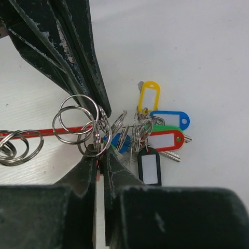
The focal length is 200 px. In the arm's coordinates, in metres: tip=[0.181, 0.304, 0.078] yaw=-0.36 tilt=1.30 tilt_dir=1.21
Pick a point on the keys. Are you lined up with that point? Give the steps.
Keys: at (162, 140)
Spot straight below the gripper: (101, 147)
Gap right in the image ≈ 0.064 m
Gap up in the image ≈ 0.028 m
Image right, in the arm's axes = (cos(yaw), sin(yaw)) = (cos(-0.36), sin(-0.36)) = (0.936, -0.352)
Image up, in the arm's axes = (-sin(yaw), cos(yaw)) = (0.352, 0.936)
Move = gap right * image right + gap up * image up = 0.064 * (0.936, -0.352) + 0.028 * (0.352, 0.936) = (0.070, 0.004) m
New position = tip + move = (0.181, 0.304) + (0.070, 0.004) = (0.251, 0.308) m
Distance to move = sqrt(0.070^2 + 0.004^2) = 0.070 m
Lined up (within 0.02 m)? 0.070 >= 0.02, so no
